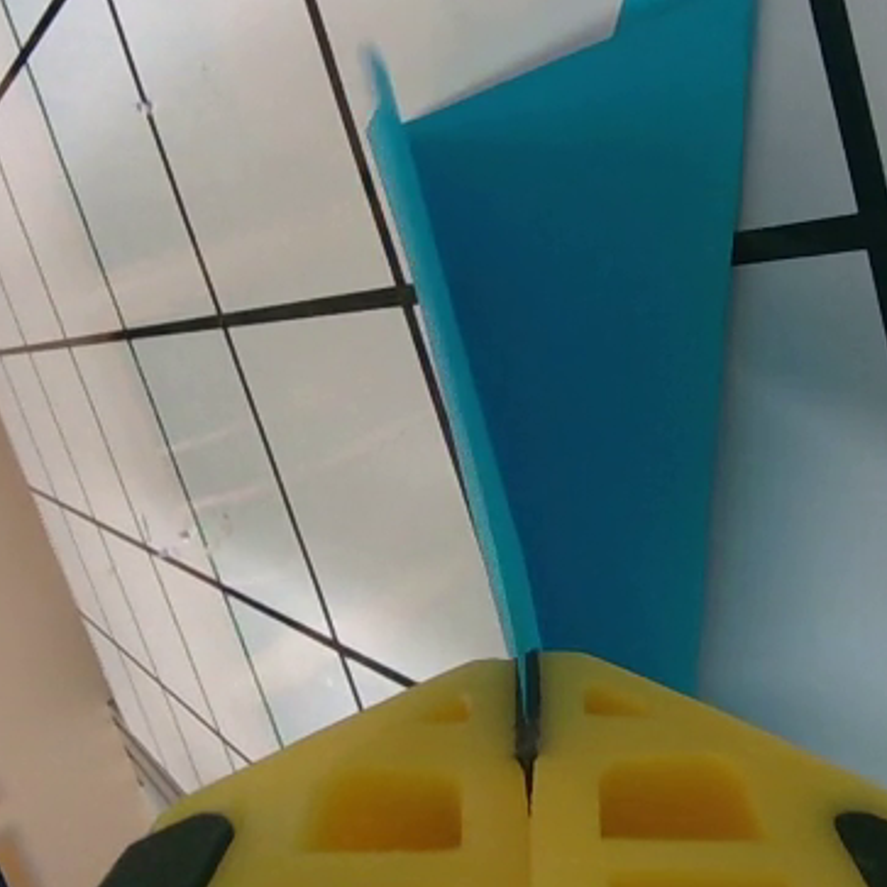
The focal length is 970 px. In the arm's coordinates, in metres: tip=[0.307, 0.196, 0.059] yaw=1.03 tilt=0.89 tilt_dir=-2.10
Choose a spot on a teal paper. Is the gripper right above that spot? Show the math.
Teal paper: pixel (565, 199)
Going straight down, the gripper lands at: (825, 516)
Offset right in the image: about -0.036 m
Offset up in the image: about 0.034 m
Image right, in the arm's axes = (cos(yaw), sin(yaw)) = (cos(1.03), sin(1.03)) = (0.515, 0.857)
Image up, in the arm's axes = (-sin(yaw), cos(yaw)) = (-0.857, 0.515)
Move = offset right * image right + offset up * image up = -0.036 * (0.515, 0.857) + 0.034 * (-0.857, 0.515) = (-0.048, -0.013) m
New position = tip + move = (0.307, 0.196) + (-0.048, -0.013) = (0.259, 0.183) m
Distance to move = sqrt((-0.048)^2 + (-0.013)^2) = 0.050 m
Lined up (within 0.02 m)? 0.050 >= 0.02, so no
